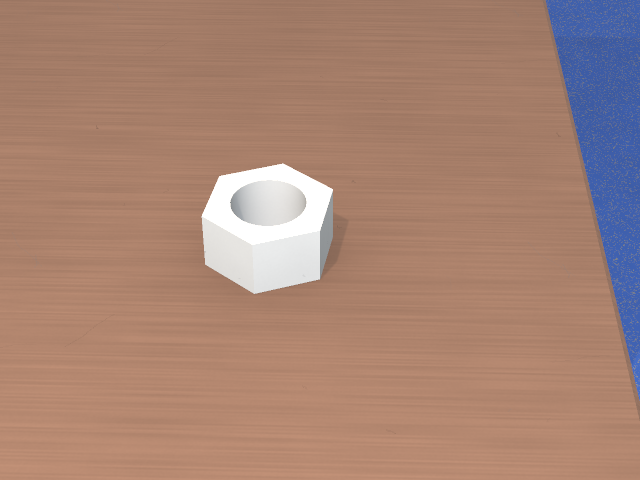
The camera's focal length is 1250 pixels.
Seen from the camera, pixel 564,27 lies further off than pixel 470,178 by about 66.8 inches.
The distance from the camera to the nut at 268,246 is 15.3 inches.
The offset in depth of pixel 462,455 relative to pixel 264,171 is -2.8 inches.
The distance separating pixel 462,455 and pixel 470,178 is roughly 5.2 inches.
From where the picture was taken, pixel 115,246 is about 16.5 inches away.
